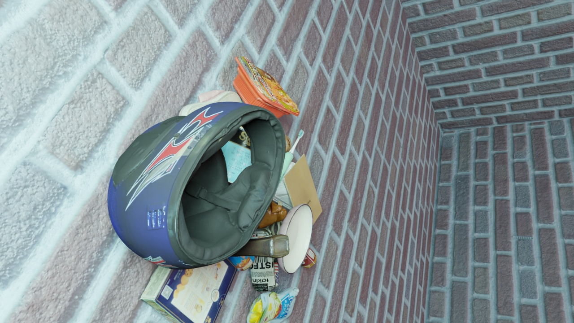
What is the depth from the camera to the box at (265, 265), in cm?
110.1
